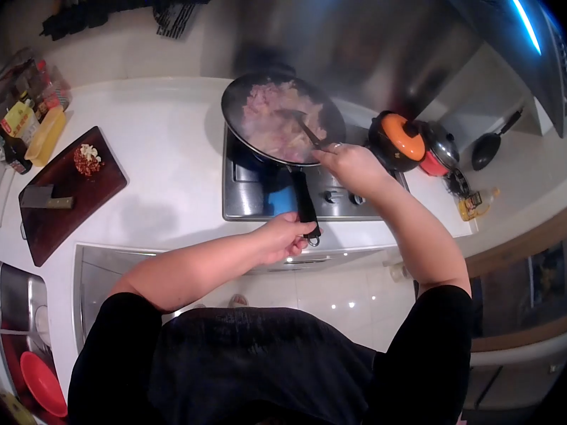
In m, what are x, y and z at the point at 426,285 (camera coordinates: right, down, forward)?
(0.237, 0.122, 0.289)

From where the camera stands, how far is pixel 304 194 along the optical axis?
0.410m

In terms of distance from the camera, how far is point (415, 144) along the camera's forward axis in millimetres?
603

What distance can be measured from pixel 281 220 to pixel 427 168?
0.948 metres

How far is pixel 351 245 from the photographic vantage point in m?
0.603

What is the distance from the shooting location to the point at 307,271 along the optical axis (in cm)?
141.1

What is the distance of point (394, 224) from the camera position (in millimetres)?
285

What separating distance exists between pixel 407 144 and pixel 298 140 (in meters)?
0.365

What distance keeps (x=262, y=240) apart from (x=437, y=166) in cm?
96.8

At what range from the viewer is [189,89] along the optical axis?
594mm

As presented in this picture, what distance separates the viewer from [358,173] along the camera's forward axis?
29.5 cm

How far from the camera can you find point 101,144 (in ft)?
1.476

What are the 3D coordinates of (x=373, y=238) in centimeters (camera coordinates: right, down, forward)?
(29.5, 8.7, 67.2)

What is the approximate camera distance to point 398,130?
1.938ft

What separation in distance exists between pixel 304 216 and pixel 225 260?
0.161 meters

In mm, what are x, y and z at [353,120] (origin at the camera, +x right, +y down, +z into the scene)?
(282, -361, 779)
